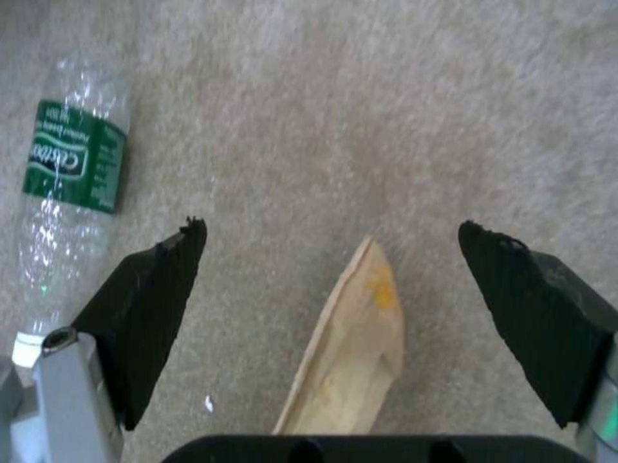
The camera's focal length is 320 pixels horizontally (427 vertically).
The spot at (394, 99) vs the spot at (615, 323): is the first one nearer the camera? True or false?
False
Depth to the spot at (138, 318), please. I need it in metres.
0.079
Estimate depth: the spot at (39, 307). I need it in metres.
0.234
Along the viewing direction, how far away is the spot at (610, 179)? I need it in metres.
0.224
